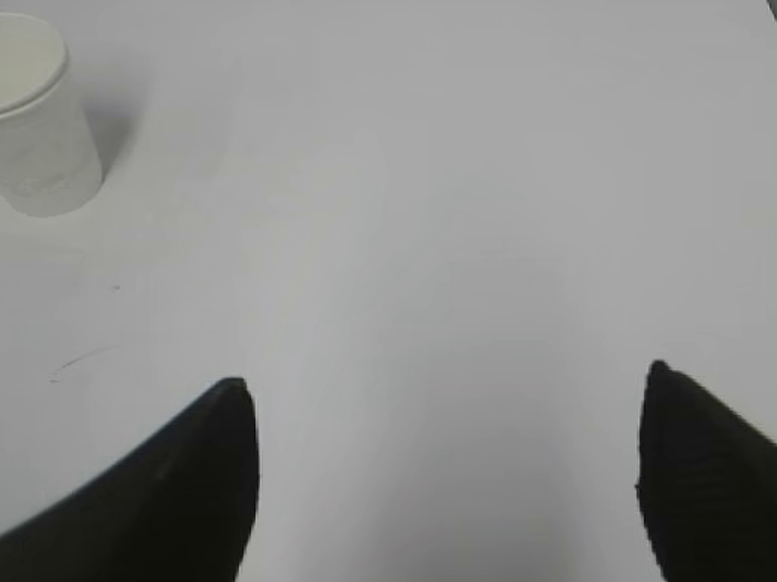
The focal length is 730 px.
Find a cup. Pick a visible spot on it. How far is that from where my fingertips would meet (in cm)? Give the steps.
Where the fingertips would meet: pixel (450, 426), depth ≈ 12.1 cm
Cup: pixel (29, 112), depth ≈ 35.3 cm
Forward = object depth - fingertip depth = 35.3 - 12.1 = 23.2 cm
Right of the fingertips ≈ -20.3 cm
Down from the fingertips ≈ -10.2 cm
Straight-line distance = √(forward² + right² + down²) = √(23.2² + (-20.3)² + (-10.2)²) = 32.5 cm
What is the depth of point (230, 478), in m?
0.106
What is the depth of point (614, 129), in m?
0.482
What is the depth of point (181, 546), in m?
0.090
